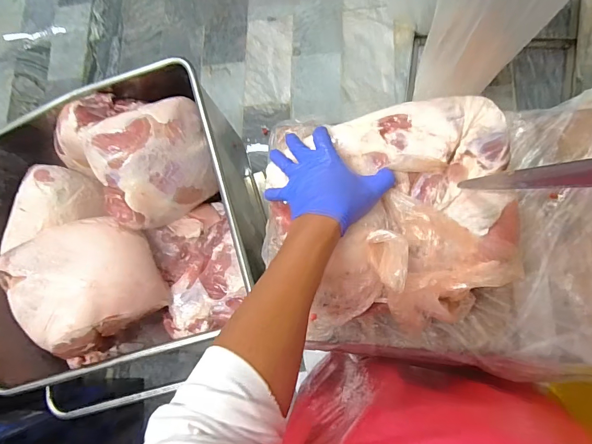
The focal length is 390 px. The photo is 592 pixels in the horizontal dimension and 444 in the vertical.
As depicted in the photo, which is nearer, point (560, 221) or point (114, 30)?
point (560, 221)

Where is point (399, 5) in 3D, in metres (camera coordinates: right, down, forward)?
(0.373, -0.786, 1.438)

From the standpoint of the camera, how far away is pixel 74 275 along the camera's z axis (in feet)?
2.571

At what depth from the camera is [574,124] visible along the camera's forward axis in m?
0.646

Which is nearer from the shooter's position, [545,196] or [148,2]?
[545,196]

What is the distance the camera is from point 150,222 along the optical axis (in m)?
0.885

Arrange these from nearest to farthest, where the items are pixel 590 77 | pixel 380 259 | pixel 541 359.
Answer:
pixel 380 259
pixel 541 359
pixel 590 77

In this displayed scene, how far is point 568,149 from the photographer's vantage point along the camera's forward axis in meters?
0.647

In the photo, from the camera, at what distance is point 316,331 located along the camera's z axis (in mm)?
655

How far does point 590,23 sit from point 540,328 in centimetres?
132.9

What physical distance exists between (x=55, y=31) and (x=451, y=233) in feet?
6.453

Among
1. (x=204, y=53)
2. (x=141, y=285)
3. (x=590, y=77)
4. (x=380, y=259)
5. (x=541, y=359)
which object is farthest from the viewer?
(x=204, y=53)

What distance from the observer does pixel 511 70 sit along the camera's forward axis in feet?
4.647

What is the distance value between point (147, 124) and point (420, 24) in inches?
43.92

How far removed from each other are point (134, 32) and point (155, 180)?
1180 mm

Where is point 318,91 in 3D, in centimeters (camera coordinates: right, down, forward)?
(8.6, -51.6, 153.6)

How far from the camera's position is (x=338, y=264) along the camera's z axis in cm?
50.0

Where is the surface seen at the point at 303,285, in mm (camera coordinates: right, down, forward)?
(7, 64, 386)

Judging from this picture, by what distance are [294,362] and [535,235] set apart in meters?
0.480

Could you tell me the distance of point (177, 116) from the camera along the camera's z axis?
816mm

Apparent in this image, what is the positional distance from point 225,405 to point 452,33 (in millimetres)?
991

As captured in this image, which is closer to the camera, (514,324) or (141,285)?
(514,324)

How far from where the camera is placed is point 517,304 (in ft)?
2.050
